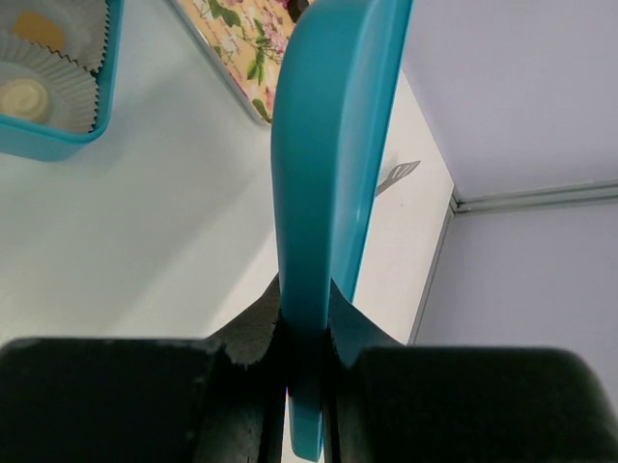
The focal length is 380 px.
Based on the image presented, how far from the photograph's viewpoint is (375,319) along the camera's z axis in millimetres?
525

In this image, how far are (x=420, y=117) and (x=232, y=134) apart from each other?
0.44 m

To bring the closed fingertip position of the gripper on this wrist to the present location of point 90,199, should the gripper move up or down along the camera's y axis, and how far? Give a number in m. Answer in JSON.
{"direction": "up", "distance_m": 0.040}

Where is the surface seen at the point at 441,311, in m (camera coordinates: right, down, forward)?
(0.252, 0.153, 0.723)

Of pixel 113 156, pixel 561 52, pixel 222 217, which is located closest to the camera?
pixel 113 156

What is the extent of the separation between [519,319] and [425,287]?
162 mm

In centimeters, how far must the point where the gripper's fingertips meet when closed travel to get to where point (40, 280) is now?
19.1

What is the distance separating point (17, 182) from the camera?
0.764 feet

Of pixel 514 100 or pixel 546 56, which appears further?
pixel 514 100

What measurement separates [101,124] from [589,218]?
0.78m

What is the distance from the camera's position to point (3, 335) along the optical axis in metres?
0.22

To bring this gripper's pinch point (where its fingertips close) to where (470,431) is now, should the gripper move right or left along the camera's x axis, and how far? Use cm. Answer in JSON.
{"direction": "right", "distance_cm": 1.6}

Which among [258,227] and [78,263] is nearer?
[78,263]

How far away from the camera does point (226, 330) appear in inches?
3.43

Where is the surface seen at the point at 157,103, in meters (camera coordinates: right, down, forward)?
(-0.124, -0.104, 0.306)

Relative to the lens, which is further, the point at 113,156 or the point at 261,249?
the point at 261,249

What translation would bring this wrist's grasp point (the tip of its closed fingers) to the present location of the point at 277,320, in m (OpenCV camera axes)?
(-0.005, 0.004, -0.057)

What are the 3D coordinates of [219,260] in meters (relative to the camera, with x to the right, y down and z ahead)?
(-0.082, 0.027, 0.341)

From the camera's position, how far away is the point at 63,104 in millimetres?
244

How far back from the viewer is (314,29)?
2.37 inches

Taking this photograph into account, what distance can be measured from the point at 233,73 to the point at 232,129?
5.5 cm

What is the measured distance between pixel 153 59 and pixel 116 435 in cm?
33.6

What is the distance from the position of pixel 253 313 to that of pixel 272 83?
354 millimetres

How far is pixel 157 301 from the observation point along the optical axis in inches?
11.61

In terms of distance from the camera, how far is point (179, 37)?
12.77 inches

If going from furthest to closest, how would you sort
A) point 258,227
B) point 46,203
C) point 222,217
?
point 258,227, point 222,217, point 46,203

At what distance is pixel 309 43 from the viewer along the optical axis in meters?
0.06
